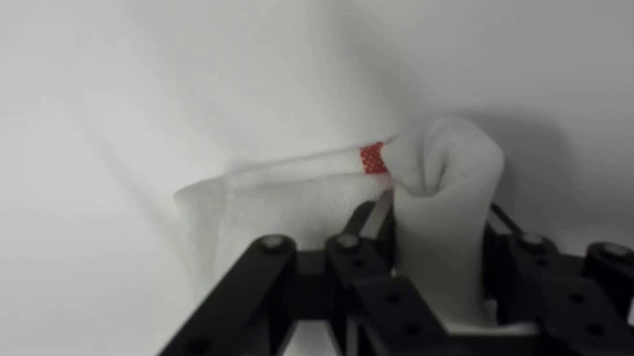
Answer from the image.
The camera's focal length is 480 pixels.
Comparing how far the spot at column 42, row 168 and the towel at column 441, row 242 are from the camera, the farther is the spot at column 42, row 168.
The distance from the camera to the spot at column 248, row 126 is 0.190 meters.
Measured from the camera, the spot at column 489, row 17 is 0.161 meters away.
